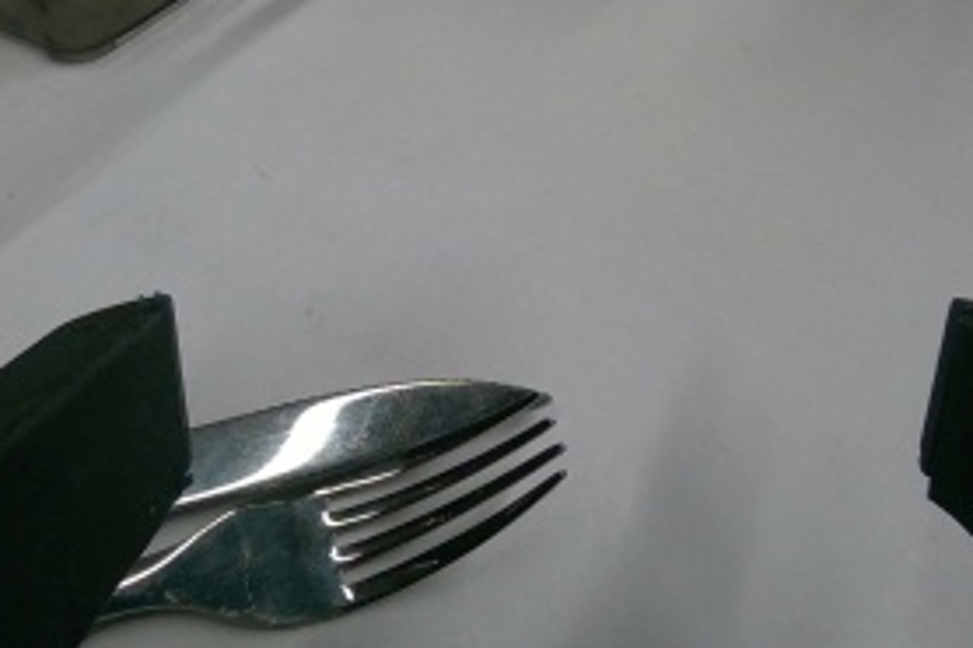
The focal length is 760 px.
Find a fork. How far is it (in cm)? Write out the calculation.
Position in the image: (260, 569)
Edge pixels: (318, 492), (352, 610)
Apparent size = √((352 − 318)² + (610 − 492)²) = 123 px
Actual size ≈ 2.1 cm
Distance from the camera = focal length × actual size ÷ apparent size = 760 × 2.1 ÷ 123 = 13.0 cm
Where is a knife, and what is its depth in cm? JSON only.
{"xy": [271, 453], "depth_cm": 13.9}
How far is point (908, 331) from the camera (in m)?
0.175
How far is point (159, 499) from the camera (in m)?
0.082
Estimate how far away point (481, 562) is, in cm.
13.3
